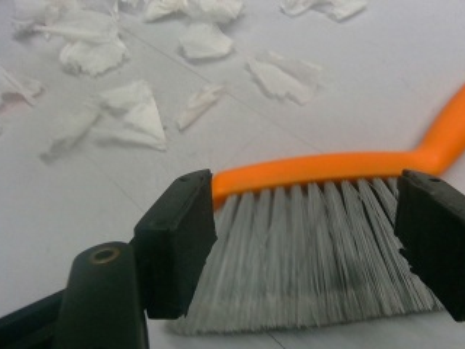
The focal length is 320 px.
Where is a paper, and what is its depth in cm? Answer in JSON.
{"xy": [204, 99], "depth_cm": 20.8}
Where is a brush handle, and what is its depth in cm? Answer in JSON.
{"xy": [462, 119], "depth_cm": 17.9}
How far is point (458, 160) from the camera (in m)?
0.18
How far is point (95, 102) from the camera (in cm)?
20.9
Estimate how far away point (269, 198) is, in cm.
15.6
